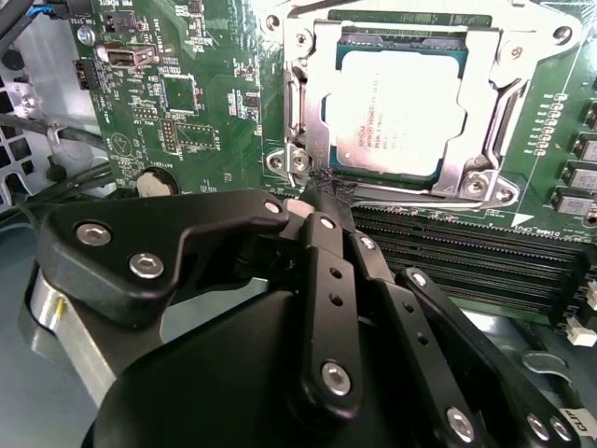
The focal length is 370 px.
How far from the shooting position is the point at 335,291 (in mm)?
86

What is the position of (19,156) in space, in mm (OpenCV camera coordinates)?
(-161, -38, 212)

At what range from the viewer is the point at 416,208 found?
0.513 feet

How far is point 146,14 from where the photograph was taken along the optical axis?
0.486ft

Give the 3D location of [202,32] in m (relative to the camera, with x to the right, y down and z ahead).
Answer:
(-0.037, -0.075, 0.145)

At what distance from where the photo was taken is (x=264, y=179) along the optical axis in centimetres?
17.3

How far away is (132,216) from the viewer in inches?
3.21

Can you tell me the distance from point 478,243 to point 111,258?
0.461 ft

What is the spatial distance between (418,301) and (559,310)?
0.085m

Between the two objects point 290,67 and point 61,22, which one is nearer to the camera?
point 290,67

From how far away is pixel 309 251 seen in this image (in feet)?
0.326

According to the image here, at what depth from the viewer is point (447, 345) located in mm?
100

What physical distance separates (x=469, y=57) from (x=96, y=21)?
15.0 centimetres

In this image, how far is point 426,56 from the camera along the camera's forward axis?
12.0 centimetres

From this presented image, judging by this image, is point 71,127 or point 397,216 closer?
point 397,216

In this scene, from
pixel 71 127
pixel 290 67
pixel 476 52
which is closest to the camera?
pixel 476 52

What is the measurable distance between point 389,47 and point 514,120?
5.0cm

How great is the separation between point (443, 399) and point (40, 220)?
24.2 cm

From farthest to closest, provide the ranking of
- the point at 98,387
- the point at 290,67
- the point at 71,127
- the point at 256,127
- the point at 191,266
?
the point at 71,127 → the point at 256,127 → the point at 290,67 → the point at 191,266 → the point at 98,387

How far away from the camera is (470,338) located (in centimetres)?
9.8

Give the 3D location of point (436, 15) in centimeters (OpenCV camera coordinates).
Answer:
(4.5, -6.6, 11.7)

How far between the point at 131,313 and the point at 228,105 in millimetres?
113
